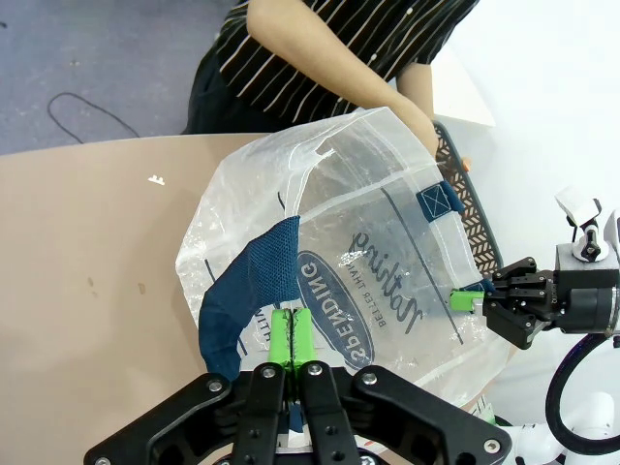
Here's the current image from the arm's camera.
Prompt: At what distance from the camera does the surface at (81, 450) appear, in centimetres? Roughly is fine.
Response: 26

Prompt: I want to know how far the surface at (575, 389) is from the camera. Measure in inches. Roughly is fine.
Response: 42

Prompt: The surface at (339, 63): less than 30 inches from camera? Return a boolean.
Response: true

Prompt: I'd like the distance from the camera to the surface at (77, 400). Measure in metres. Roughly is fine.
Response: 0.27

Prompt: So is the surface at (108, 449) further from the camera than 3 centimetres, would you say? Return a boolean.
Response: true

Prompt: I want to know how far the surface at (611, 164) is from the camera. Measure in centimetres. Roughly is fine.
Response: 90

